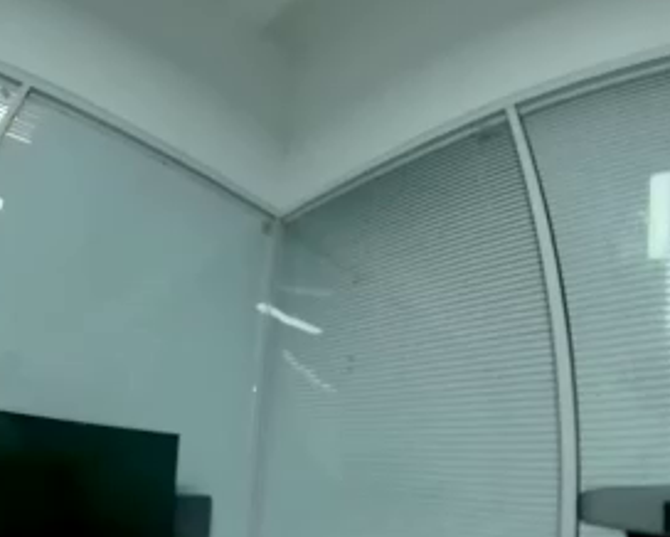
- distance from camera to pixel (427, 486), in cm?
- Roughly 92.1 centimetres from the viewpoint.
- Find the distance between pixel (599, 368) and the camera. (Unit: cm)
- Depth: 82.0 centimetres.
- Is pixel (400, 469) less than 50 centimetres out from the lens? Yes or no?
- No
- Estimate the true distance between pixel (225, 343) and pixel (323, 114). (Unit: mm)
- It comes to 1266 millimetres.
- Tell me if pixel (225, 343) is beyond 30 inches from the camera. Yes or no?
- Yes
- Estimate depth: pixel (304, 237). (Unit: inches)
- Maybe 67.7 inches.
